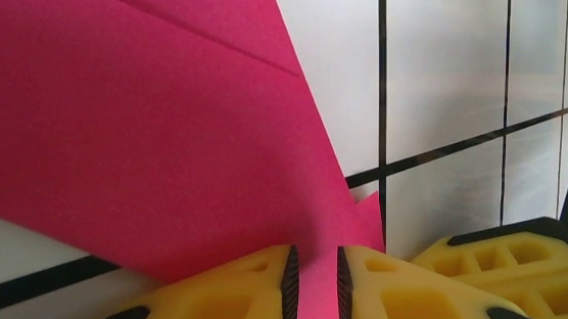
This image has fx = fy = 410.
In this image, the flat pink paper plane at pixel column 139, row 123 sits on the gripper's left.
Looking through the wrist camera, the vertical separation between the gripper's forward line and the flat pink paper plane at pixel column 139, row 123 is 4.0 centimetres up.
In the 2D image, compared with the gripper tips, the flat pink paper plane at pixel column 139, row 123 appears higher.
